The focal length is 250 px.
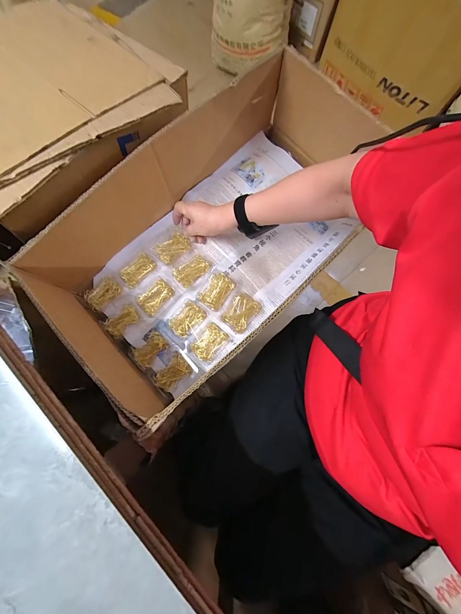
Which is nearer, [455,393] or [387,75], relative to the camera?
[455,393]

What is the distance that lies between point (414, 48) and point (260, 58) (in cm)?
64.4

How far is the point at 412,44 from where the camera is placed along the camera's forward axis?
91.4 centimetres

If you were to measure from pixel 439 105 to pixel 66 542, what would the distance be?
5.512 ft

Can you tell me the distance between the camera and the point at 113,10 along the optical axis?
4.853 ft

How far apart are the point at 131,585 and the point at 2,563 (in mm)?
129

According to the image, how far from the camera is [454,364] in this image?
18.2 cm

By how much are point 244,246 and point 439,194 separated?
1.232ft

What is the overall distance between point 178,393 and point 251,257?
31.8 centimetres

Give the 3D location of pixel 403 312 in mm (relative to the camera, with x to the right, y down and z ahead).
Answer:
(147, 5, 210)

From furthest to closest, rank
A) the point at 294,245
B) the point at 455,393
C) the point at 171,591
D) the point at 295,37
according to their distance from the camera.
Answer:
the point at 295,37
the point at 294,245
the point at 171,591
the point at 455,393

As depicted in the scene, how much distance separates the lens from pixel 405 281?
0.209 m

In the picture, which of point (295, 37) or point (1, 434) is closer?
point (1, 434)

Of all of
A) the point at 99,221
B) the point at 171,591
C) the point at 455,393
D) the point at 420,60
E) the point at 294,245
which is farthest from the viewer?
the point at 420,60

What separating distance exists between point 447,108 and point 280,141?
92.5cm

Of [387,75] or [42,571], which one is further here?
[387,75]

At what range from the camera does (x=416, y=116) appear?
1.098 m

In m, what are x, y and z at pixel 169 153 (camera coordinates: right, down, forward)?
(-0.108, -0.272, 0.437)

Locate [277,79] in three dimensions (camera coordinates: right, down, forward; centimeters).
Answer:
(8.9, -43.4, 47.1)

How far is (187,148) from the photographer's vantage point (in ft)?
1.551

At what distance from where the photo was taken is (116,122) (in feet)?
1.381

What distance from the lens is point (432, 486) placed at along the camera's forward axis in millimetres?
196

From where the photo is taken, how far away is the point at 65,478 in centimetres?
25.4
